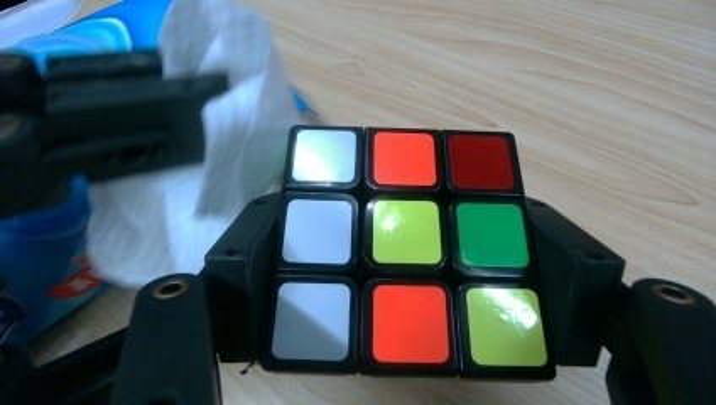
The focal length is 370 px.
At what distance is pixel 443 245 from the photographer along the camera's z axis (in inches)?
2.76

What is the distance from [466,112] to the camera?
0.215 metres

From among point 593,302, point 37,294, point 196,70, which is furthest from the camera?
point 37,294

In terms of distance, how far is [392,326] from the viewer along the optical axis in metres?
0.063

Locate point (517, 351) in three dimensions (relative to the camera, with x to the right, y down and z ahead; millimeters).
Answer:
(27, 26, 62)

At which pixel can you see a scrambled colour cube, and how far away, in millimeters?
(404, 248), 70 millimeters

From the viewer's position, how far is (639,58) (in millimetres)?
219

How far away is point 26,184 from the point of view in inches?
3.01

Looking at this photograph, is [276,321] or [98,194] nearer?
[276,321]

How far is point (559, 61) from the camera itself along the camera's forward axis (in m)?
0.226

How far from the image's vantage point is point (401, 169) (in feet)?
0.253

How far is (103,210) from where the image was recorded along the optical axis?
10.9cm

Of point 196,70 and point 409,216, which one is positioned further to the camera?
point 196,70

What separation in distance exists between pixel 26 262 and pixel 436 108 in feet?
0.696

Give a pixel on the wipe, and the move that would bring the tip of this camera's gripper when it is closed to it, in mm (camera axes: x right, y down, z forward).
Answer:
[220,102], offset (-44, -32, -20)

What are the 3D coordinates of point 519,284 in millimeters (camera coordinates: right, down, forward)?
(30, 15, 68)

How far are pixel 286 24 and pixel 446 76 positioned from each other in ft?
0.436
